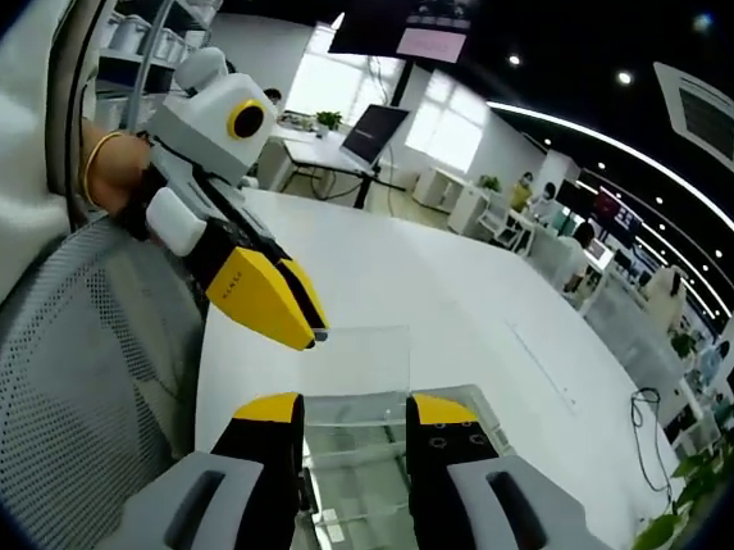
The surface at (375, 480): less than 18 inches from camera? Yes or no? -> Yes
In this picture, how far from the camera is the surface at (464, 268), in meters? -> It's roughly 0.724 meters from the lens.
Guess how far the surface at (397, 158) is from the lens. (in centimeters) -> Its depth is about 468.8 centimeters.
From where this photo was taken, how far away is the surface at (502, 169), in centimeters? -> 520.8 centimeters or so.
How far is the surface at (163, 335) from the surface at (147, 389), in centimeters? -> Roughly 6.3 centimeters in a straight line.
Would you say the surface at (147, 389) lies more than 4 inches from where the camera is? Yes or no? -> Yes
